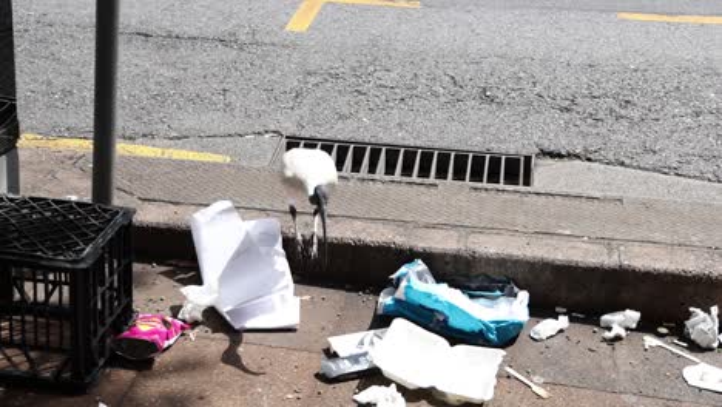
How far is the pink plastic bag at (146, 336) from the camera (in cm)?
340.8
